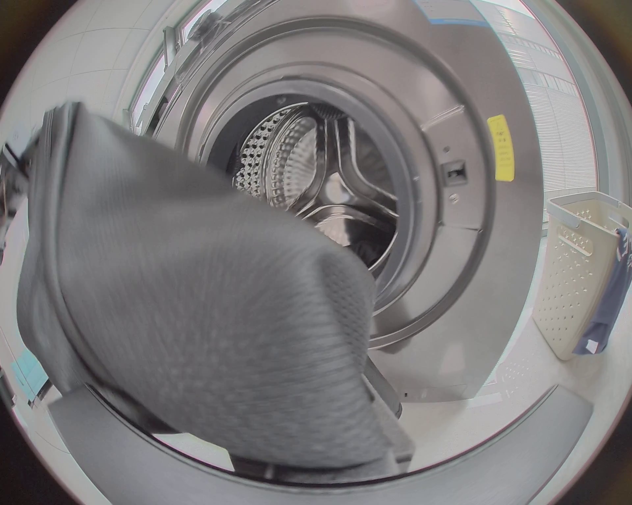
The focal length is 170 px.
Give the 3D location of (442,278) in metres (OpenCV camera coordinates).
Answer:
(0.135, 0.029, 0.156)

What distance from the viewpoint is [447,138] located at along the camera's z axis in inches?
4.10

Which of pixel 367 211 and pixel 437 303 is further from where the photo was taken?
pixel 367 211

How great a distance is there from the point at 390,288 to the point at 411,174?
123 mm

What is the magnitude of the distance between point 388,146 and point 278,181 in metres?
0.433

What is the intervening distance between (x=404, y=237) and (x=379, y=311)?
0.346 feet

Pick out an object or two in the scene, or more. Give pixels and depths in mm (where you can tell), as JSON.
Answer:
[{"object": "drum", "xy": [323, 177], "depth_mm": 422}, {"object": "garment", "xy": [198, 316]}]

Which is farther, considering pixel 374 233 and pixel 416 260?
pixel 374 233

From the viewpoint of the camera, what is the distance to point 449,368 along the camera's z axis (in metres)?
0.198

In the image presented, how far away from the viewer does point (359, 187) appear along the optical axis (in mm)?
408

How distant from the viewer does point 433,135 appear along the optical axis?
0.109 meters

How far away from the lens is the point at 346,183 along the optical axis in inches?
16.22

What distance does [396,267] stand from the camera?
0.562ft

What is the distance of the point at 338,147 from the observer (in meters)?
0.383

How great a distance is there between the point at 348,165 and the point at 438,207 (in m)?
0.315

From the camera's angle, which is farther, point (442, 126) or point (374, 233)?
point (374, 233)

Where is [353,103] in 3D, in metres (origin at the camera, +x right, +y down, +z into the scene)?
(0.032, -0.131, 0.119)

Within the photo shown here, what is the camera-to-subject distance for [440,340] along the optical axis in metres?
0.183
